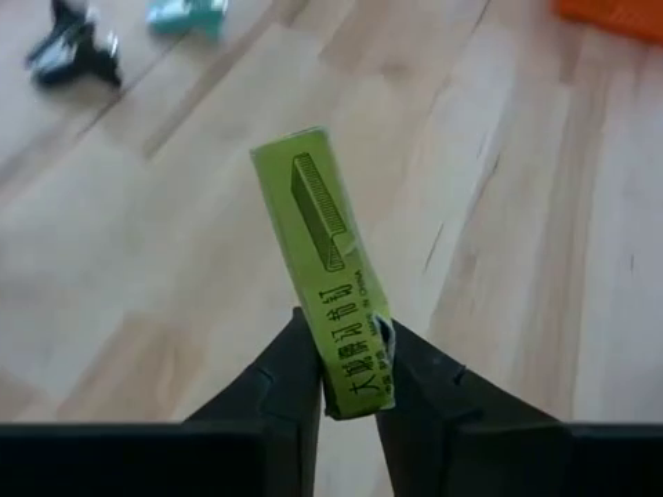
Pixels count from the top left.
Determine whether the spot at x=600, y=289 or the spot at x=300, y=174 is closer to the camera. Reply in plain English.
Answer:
I'd say the spot at x=300, y=174.
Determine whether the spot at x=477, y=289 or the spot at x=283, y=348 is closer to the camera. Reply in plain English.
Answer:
I'd say the spot at x=283, y=348.
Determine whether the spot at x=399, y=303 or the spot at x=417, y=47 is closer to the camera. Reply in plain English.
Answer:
I'd say the spot at x=399, y=303.
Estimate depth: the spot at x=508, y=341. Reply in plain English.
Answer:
It's roughly 239 mm from the lens.
